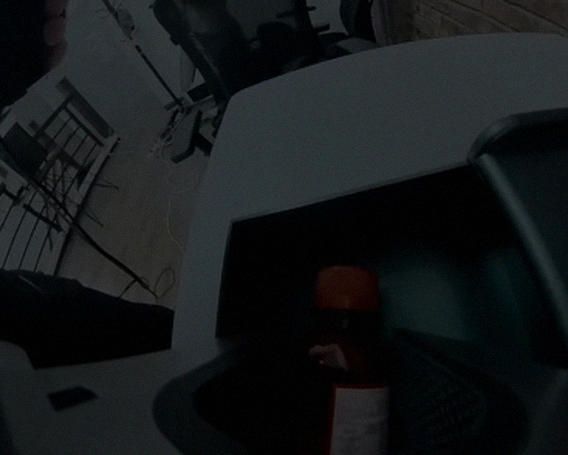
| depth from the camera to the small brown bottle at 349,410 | 0.08 m. |
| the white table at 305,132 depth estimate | 0.23 m. |
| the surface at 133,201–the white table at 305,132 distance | 2.44 m. |
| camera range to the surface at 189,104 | 2.61 m. |
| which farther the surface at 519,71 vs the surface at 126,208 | The surface at 126,208. |
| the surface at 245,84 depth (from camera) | 0.81 m. |
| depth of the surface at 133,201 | 2.17 m. |
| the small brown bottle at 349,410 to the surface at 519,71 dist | 0.37 m. |
